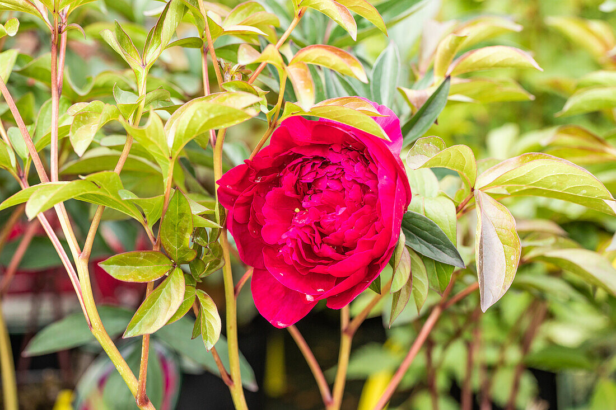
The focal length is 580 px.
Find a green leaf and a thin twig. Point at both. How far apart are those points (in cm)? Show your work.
Green leaf: at (495, 249), depth ≈ 31.0 cm
Thin twig: at (54, 102), depth ≈ 31.5 cm
Difference across the image ≈ 25.0 cm
Depth difference = 31.5 − 31.0 = 0.5 cm
Total distance = √(difference across the image² + depth difference²) = √(25.0² + 0.5²) = 25.0 cm
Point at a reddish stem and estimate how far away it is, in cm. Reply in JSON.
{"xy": [416, 346], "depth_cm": 41.3}
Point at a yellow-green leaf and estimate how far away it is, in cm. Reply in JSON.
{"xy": [493, 60], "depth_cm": 39.8}
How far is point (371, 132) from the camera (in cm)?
27.4
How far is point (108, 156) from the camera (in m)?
0.434
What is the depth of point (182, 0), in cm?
31.3
